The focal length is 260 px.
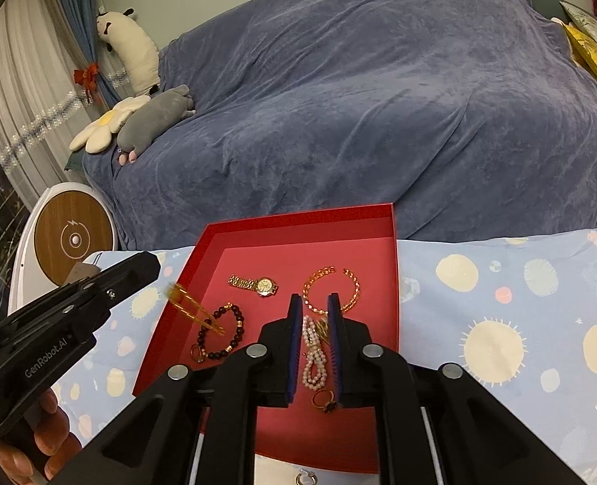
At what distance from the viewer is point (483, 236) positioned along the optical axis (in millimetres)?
594

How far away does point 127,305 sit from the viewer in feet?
1.151

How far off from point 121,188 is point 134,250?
0.337 metres

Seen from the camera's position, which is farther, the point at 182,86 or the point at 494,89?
the point at 182,86

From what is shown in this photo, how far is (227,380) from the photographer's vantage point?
0.215 feet

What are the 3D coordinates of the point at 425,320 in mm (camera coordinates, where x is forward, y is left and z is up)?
(211, -116, -73)

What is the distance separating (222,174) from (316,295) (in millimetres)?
638

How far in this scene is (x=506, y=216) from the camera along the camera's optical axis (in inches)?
21.45

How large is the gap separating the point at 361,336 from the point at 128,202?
121.2cm

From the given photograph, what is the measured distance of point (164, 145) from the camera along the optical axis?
88.5cm

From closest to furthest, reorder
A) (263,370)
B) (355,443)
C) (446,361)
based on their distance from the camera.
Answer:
1. (263,370)
2. (355,443)
3. (446,361)

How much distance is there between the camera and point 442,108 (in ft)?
1.671

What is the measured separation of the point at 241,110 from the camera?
34.40 inches

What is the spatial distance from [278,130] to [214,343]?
0.581 meters

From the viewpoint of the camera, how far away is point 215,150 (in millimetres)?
753

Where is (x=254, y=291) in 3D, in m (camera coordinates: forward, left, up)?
(0.296, 0.051, -0.057)

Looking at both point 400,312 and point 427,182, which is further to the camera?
point 427,182

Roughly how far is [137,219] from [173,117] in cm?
50.3

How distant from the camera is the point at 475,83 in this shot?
50.8cm

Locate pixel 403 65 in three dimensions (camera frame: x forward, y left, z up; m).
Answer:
(0.684, -0.354, 0.607)

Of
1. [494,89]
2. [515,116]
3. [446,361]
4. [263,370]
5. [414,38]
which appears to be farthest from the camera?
[414,38]

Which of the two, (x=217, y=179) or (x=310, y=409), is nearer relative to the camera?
(x=310, y=409)

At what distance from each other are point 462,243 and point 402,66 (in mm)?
760
